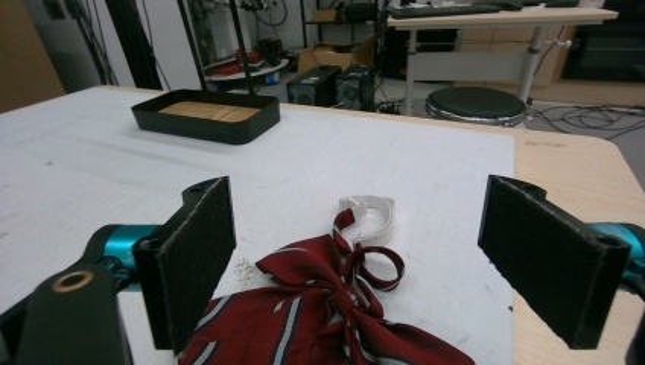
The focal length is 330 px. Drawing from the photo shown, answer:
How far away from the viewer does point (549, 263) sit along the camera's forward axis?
0.076m

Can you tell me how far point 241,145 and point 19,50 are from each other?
1.934m

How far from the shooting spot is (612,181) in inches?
11.01

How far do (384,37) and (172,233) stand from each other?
10.157ft

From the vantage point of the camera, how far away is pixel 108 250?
0.238 feet

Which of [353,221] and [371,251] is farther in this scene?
[353,221]

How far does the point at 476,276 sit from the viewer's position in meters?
0.210

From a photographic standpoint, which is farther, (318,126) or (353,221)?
(318,126)

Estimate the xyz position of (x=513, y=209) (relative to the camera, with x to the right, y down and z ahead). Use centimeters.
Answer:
(5.1, 0.7, 8.8)

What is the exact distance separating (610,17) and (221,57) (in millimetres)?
2746

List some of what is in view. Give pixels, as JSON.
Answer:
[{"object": "red striped bow tie", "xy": [318, 320]}]

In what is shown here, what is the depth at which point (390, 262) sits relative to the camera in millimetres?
224

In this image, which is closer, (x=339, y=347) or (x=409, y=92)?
(x=339, y=347)

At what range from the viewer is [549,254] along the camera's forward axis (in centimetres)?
7.5

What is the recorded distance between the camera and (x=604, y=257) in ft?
0.204

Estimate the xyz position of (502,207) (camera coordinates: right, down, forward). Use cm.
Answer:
(5.1, 0.7, 9.3)

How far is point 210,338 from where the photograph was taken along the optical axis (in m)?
0.178

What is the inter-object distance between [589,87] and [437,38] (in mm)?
1032
